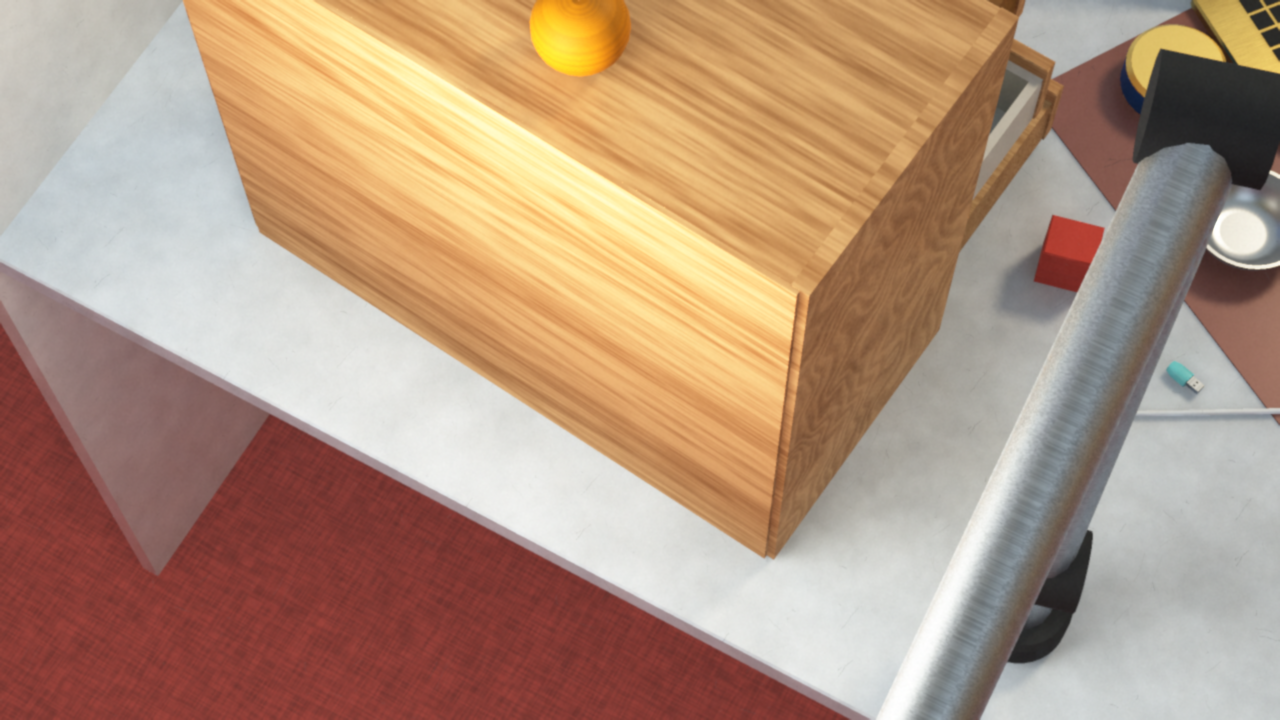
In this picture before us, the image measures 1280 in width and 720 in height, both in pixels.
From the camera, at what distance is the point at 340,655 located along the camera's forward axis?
2481 mm

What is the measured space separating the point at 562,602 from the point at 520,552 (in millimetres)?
77

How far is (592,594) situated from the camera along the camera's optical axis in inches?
98.84

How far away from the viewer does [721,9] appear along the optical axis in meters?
1.43

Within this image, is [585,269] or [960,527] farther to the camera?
[960,527]

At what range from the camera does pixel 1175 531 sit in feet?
5.73

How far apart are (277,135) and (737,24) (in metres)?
0.41

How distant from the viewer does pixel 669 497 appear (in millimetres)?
1762

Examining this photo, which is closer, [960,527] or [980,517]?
[980,517]

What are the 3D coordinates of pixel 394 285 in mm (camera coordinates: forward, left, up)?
(1766, 193, 58)

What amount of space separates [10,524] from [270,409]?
85.9cm

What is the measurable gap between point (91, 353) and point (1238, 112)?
128.9 centimetres

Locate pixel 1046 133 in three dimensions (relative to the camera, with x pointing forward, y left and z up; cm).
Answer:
(187.9, -33.9, 18.9)

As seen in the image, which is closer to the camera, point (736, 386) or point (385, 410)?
point (736, 386)

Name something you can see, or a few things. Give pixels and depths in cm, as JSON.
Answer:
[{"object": "plug", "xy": [1184, 377], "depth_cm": 179.2}]

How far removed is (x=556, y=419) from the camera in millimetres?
1780

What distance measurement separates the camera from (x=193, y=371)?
1836 millimetres

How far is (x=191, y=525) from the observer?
2.54 meters
